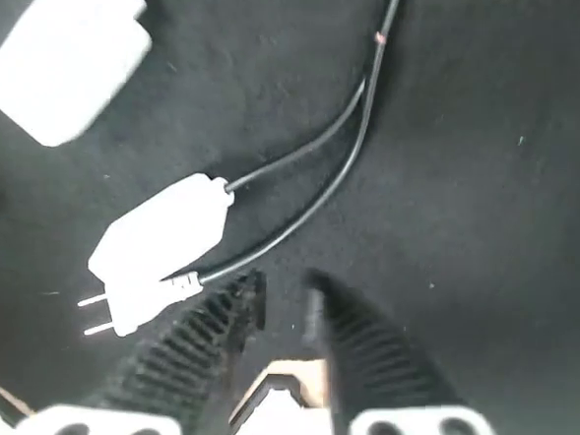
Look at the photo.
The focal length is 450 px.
Operator: Which of point (x=277, y=19) and point (x=162, y=145) is at the greater distance from the camera? Return JSON.
Robot: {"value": "point (x=162, y=145)"}
Operator: I'd like the distance from the camera to point (x=304, y=38). Answer in cm. Return JSON.
Robot: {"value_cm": 14.6}
Operator: I want to know how far point (x=166, y=372) is from the camera. Answer in cm. Return JSON.
Robot: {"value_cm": 9.2}
